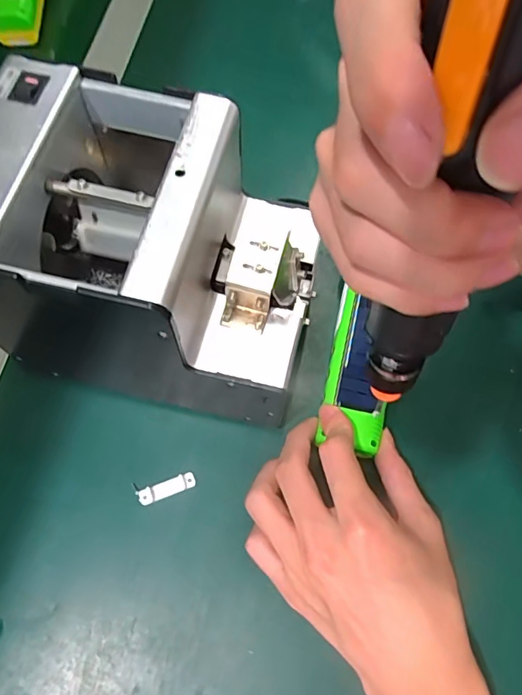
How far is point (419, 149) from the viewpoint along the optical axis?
0.113 meters

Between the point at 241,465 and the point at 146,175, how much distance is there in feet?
0.628

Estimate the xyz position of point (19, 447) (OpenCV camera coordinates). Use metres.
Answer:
(-0.165, 0.070, 0.324)

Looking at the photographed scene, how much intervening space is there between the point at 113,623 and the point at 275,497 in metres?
0.128

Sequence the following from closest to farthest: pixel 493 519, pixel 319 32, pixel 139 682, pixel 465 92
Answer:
pixel 465 92 → pixel 139 682 → pixel 493 519 → pixel 319 32

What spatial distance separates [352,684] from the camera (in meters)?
0.254

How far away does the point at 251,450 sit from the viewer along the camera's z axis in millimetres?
321

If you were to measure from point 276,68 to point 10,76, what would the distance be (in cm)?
32.7

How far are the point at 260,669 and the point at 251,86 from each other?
1.694ft

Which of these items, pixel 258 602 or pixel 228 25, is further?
pixel 228 25

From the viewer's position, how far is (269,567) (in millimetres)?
266

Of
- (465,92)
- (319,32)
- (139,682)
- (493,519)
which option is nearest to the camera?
(465,92)

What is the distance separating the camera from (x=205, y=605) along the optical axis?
0.282 metres

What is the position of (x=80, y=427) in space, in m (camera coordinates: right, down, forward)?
(-0.124, 0.057, 0.327)

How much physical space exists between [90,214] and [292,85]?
0.327 metres

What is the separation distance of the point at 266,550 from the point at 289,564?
0.064 feet

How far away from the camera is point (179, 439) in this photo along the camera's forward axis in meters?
0.322

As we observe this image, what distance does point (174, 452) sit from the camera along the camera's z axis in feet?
1.044

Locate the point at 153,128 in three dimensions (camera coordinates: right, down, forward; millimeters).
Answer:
(-59, -118, 274)

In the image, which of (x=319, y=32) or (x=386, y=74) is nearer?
(x=386, y=74)

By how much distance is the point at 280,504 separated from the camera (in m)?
0.266

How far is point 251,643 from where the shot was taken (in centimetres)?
27.1

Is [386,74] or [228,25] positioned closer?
[386,74]
